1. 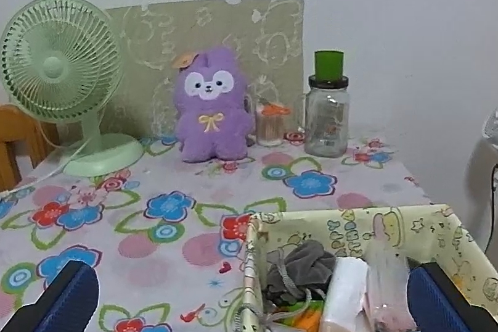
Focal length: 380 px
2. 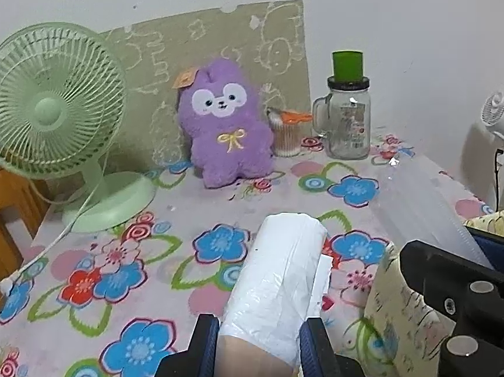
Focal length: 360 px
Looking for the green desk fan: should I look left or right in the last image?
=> left
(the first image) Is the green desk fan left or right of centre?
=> left
